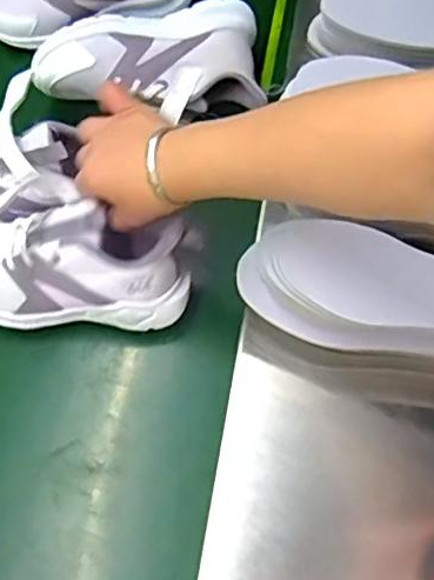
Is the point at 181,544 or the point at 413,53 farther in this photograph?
the point at 413,53

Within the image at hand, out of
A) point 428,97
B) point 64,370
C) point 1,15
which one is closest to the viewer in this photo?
point 428,97

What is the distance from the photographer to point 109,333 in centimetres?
56.4

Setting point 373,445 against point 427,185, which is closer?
point 427,185

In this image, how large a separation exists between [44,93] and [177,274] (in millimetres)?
234

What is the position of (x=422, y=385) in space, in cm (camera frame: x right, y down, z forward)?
(17.2, 8.0, 56.3)

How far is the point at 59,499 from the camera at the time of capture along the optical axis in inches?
19.98

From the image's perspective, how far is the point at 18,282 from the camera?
528 mm

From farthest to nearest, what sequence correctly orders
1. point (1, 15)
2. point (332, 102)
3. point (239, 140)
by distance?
point (1, 15), point (239, 140), point (332, 102)

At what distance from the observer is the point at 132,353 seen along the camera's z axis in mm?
552

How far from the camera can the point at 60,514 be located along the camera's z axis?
50.3cm

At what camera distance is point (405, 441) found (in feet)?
2.25

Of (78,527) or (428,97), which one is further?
(78,527)

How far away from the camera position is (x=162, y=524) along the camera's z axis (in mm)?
498

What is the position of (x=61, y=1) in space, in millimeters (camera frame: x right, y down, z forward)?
(-151, -278, 661)

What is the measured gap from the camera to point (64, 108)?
2.108ft

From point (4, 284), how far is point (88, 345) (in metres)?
0.09

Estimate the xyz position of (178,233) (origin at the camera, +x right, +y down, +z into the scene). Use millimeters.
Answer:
(-30, -43, 518)

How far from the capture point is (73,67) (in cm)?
60.0

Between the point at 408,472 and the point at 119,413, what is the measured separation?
1.056 ft

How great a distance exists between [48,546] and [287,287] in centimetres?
26.8

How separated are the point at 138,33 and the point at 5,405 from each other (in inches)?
13.56

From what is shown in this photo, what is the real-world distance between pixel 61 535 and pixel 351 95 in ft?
1.23
